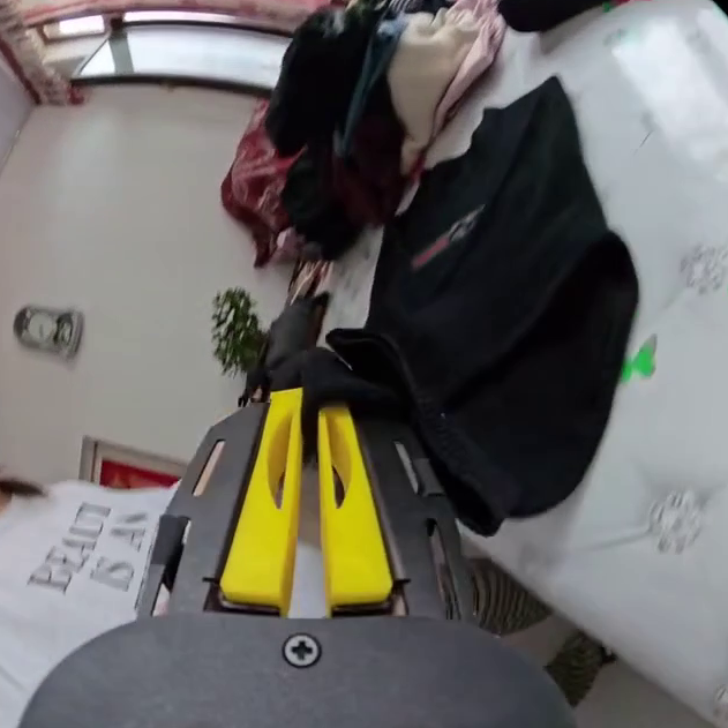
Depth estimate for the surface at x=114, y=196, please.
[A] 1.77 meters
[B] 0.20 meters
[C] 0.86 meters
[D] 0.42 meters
[A] 1.77 meters
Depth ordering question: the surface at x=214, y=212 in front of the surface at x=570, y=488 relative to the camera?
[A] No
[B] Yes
[A] No
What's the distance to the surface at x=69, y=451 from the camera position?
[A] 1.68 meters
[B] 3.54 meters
[A] 1.68 meters
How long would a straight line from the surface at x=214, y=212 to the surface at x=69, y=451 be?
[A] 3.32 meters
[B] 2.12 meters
[B] 2.12 meters
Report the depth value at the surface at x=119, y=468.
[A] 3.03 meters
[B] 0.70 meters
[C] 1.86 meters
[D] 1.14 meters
[C] 1.86 meters
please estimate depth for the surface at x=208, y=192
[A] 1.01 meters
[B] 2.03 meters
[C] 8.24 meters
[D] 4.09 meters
[B] 2.03 meters
